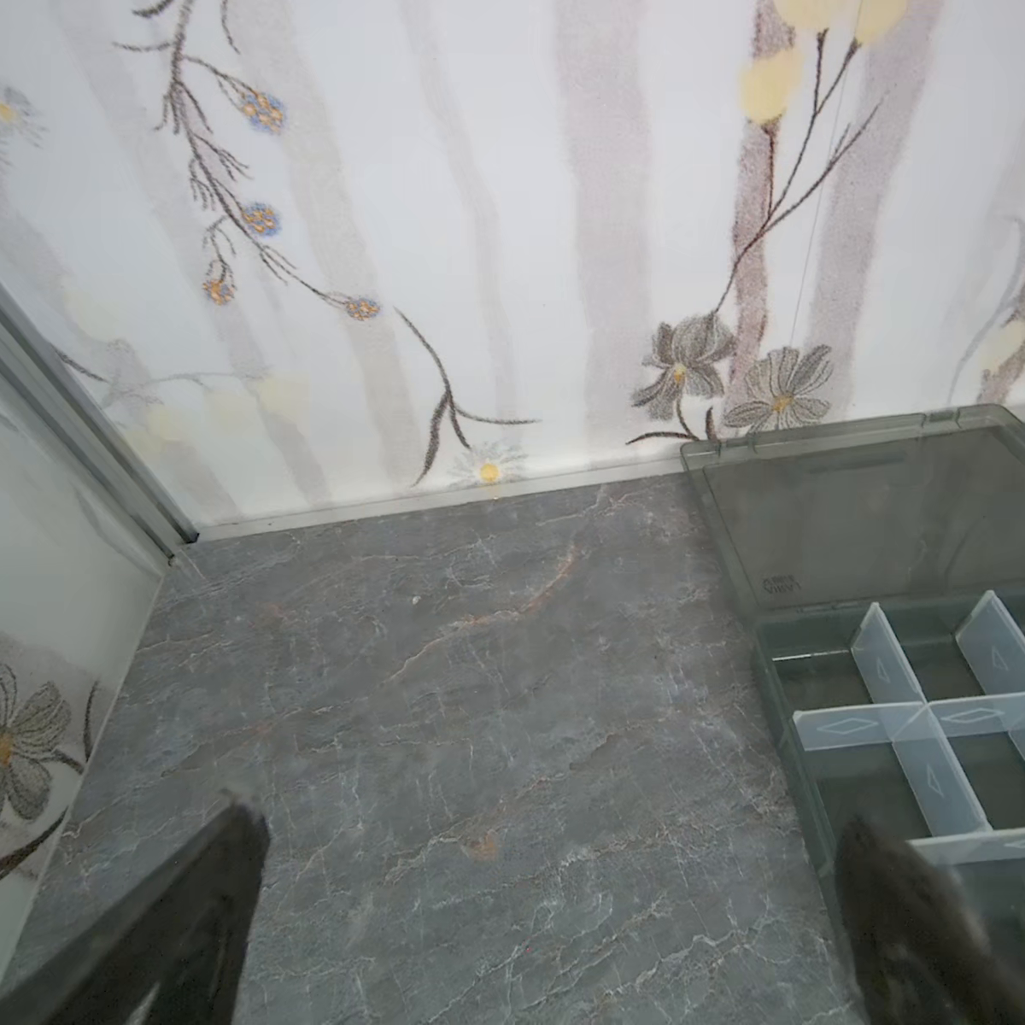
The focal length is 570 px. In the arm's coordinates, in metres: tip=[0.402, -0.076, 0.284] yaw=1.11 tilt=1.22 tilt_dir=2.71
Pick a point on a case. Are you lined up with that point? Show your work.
Case: at (773, 676)
Spot straight below the gripper: (583, 993)
Gap right in the image ~ 0.122 m
Gap up in the image ~ 0.138 m
Image right, in the arm's axes = (cos(yaw), sin(yaw)) = (cos(1.11), sin(1.11)) = (0.445, 0.896)
Image up, in the arm's axes = (-sin(yaw), cos(yaw)) = (-0.896, 0.445)
Move = gap right * image right + gap up * image up = 0.122 * (0.445, 0.896) + 0.138 * (-0.896, 0.445) = (-0.069, 0.171) m
Goal = tip + move = (0.402, -0.076) + (-0.069, 0.171) = (0.333, 0.095) m
Distance to move = sqrt((-0.069)**2 + 0.171**2) = 0.184 m
Lined up (within 0.02 m)? 0.184 >= 0.02, so no
